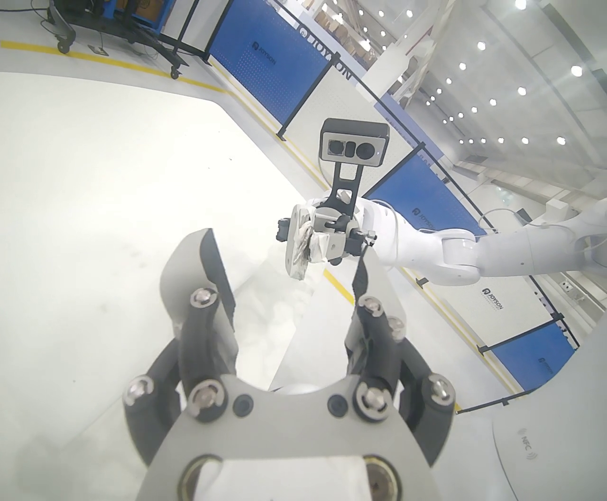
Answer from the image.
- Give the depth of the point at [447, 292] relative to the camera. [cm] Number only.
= 325.4
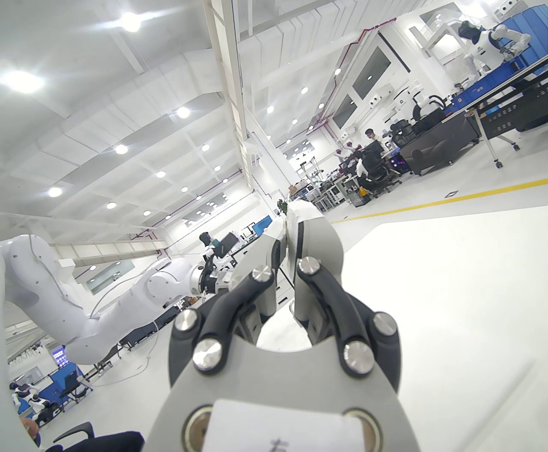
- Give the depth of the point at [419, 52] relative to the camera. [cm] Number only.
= 461.7
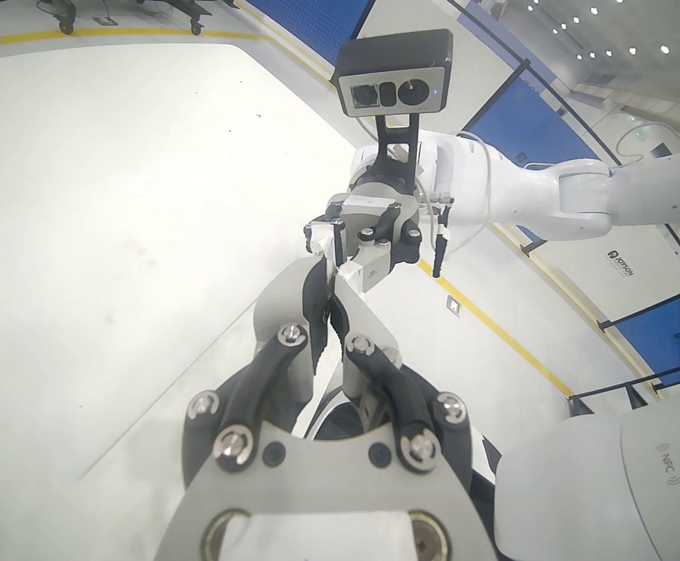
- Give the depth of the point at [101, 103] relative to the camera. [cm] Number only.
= 31.3
